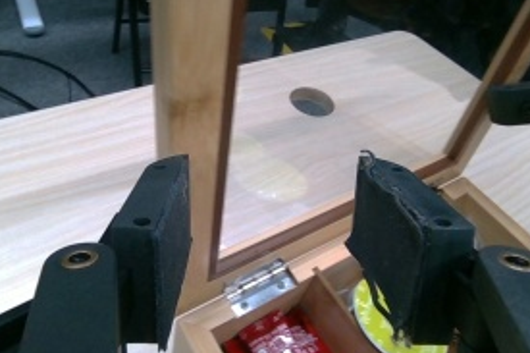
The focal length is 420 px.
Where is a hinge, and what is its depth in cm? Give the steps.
Position in the image: (261, 286)
Edge pixels: (230, 301), (289, 272)
Apparent span = √((289 - 230)² + (301 - 272)²) = 66 px
Actual span ≈ 3.6 cm
Depth = focal length × actual span / apparent span = 420 × 3.6 / 66 = 22.9 cm
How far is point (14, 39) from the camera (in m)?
1.462
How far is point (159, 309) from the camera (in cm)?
7.8
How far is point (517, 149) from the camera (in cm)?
45.7
